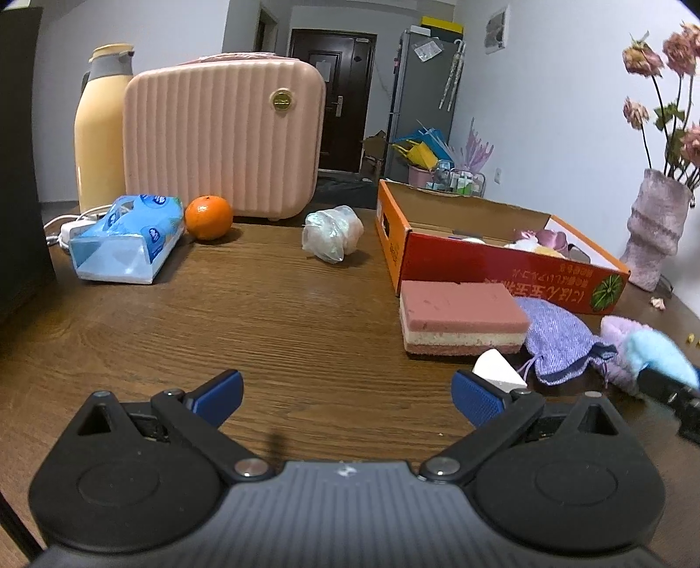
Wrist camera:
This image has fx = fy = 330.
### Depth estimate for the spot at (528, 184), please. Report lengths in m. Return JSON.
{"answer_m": 1.362}

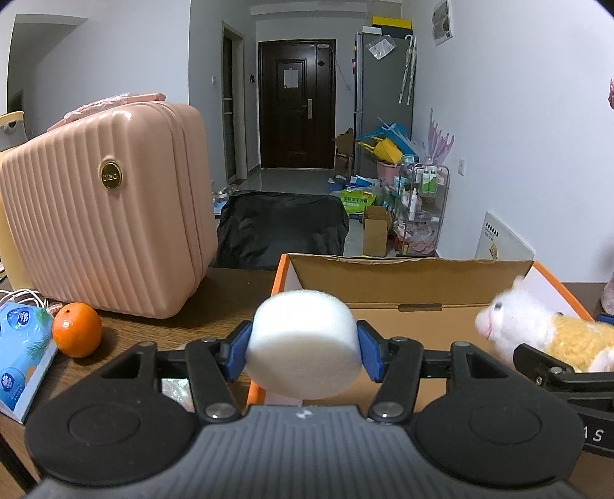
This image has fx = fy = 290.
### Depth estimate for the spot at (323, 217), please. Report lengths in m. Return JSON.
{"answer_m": 1.031}

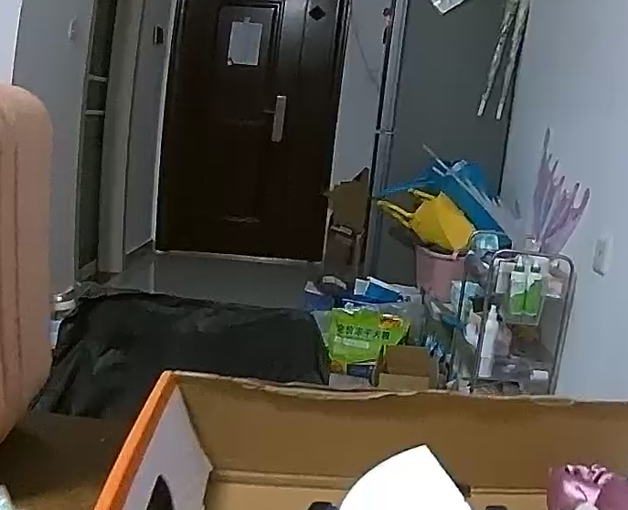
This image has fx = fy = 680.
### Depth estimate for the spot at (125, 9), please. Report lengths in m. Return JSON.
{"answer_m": 3.781}

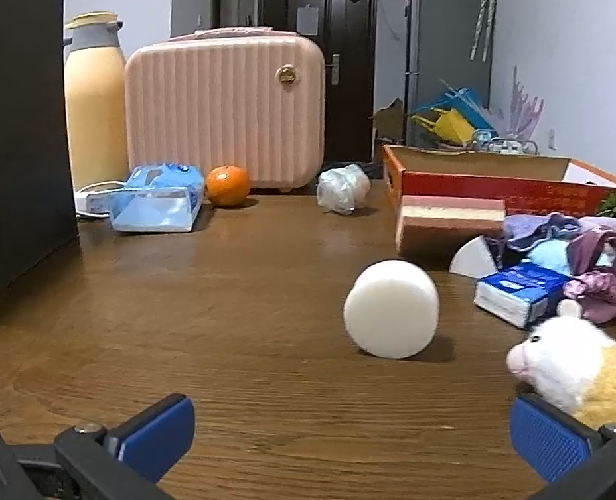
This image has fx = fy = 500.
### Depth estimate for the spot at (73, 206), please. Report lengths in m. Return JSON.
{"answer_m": 0.565}

